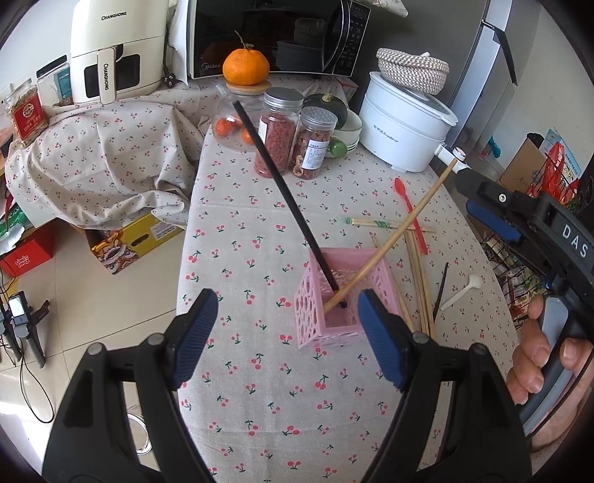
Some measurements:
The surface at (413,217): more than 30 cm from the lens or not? no
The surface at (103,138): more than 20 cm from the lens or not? yes
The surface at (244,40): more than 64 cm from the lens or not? no
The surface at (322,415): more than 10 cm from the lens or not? yes
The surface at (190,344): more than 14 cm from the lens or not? no
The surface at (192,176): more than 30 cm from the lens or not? yes
